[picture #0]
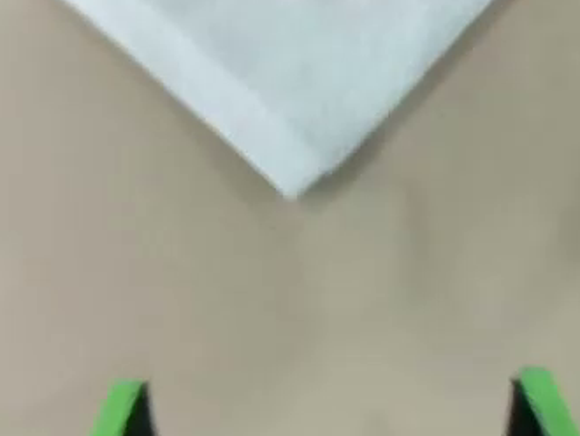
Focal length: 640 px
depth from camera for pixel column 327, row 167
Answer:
Approximately 26.8 centimetres.
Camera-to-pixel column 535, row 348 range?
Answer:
Approximately 27.8 centimetres.
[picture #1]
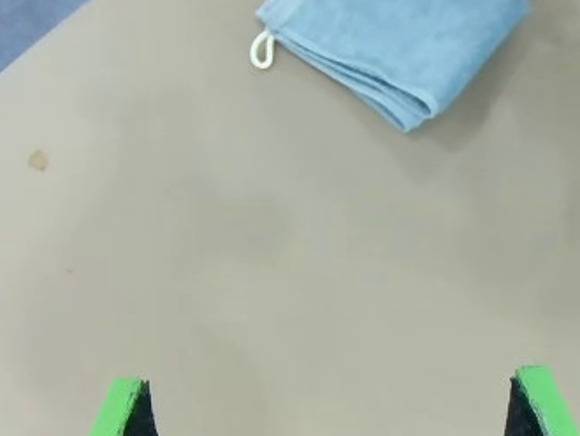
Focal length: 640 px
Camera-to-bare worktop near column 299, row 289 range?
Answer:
Approximately 49.6 centimetres.
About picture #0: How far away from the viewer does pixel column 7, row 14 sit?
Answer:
Approximately 25.8 centimetres.
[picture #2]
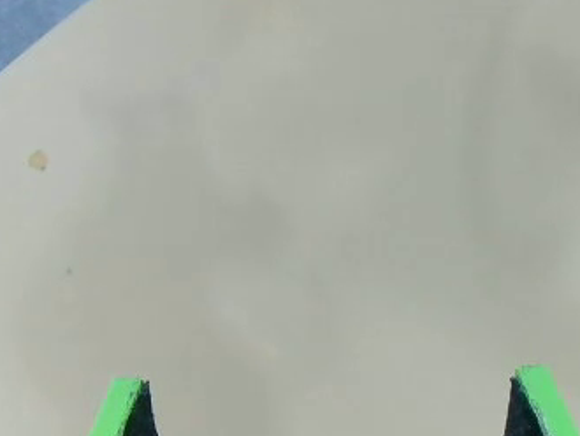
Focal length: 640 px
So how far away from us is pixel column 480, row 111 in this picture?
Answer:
Approximately 52.1 centimetres.
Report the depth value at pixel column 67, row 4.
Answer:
Approximately 156.2 centimetres.
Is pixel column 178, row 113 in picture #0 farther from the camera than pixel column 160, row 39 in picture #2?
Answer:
No.
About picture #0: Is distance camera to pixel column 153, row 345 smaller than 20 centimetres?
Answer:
No.
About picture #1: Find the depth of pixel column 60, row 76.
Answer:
Approximately 54.5 centimetres.
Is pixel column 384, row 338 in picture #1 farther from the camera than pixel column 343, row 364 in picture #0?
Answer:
Yes.
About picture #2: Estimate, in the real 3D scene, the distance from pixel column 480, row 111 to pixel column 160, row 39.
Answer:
Approximately 28.8 centimetres.
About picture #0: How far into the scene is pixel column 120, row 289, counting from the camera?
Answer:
Approximately 27.3 centimetres.
